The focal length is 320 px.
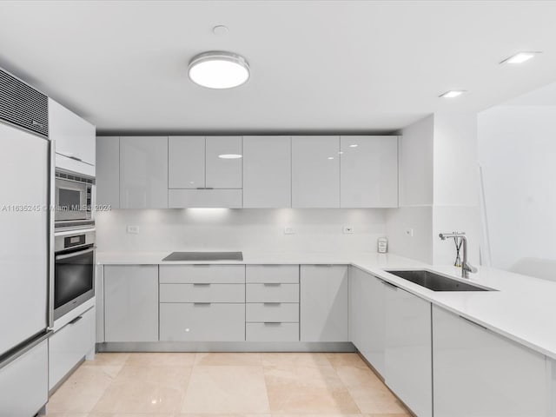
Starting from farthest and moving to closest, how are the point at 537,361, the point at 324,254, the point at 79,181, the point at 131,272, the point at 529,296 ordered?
1. the point at 324,254
2. the point at 131,272
3. the point at 79,181
4. the point at 529,296
5. the point at 537,361

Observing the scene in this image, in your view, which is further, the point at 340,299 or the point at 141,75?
the point at 340,299

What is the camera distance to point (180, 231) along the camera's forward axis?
3.70 metres

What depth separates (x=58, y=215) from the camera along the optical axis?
2.19 meters

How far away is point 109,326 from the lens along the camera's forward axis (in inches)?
119

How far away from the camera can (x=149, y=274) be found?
3068mm

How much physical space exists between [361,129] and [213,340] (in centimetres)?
260

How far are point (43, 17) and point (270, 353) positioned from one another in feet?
9.66

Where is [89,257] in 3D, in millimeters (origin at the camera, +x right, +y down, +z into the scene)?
(-1564, 406, 2686)

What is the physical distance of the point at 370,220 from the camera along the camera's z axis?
150 inches

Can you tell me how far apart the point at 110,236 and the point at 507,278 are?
12.5 feet

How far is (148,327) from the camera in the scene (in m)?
3.04

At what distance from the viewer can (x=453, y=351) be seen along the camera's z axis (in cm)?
164

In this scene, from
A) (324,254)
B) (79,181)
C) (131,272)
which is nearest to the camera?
(79,181)

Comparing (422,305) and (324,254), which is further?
(324,254)

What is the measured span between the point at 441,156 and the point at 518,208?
4.30 feet

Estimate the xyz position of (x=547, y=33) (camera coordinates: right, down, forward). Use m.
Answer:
(1.27, -0.82, 1.53)

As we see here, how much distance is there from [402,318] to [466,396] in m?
0.63

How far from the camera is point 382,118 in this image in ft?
9.96

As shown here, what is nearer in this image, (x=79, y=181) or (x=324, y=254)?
(x=79, y=181)

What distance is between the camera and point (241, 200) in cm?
339

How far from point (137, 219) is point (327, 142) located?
2.29m

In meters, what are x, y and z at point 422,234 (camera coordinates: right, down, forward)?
(1.34, 0.24, 3.01)
